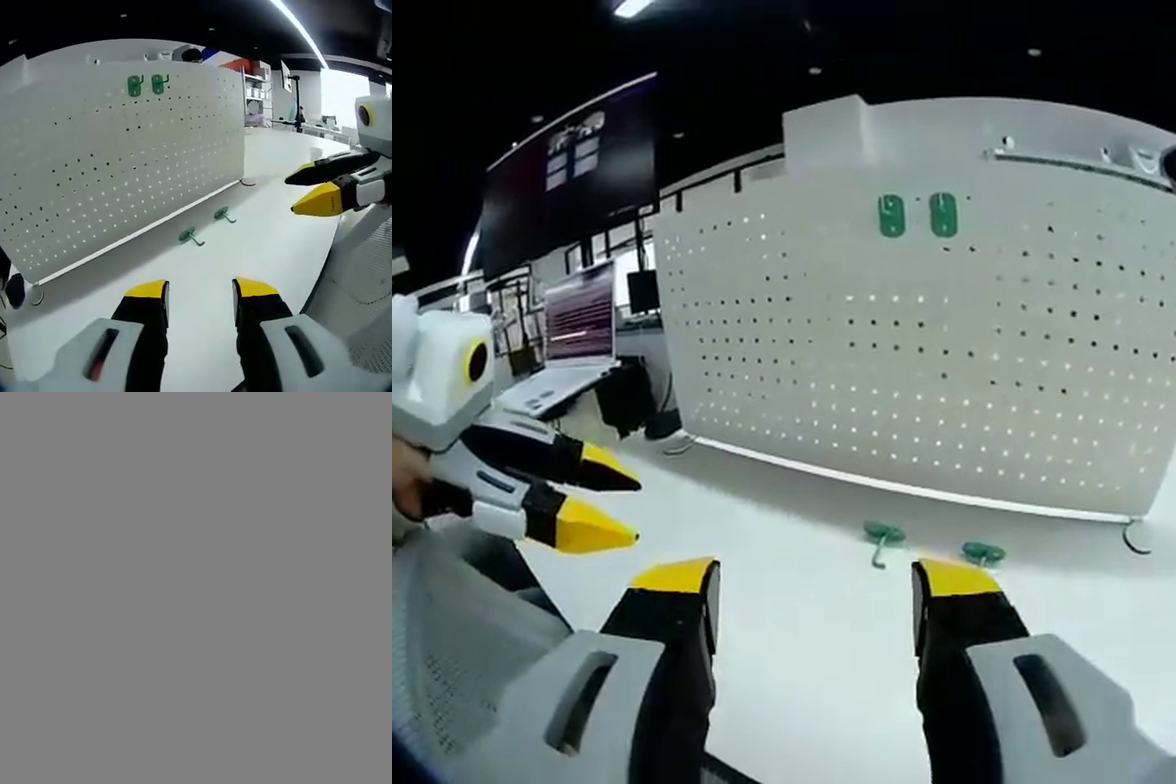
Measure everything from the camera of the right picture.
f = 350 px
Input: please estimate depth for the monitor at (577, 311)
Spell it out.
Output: Seven hundred forty-two millimetres.
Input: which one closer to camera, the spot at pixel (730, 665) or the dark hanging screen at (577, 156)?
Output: The spot at pixel (730, 665).
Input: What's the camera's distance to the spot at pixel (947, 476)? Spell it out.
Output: Three hundred fifty-five millimetres.
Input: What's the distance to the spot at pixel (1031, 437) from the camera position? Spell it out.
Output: Two hundred eighty-seven millimetres.
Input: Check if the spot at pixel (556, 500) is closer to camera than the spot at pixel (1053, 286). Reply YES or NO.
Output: YES.
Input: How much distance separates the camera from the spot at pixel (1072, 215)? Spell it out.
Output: One hundred ninety-six millimetres.
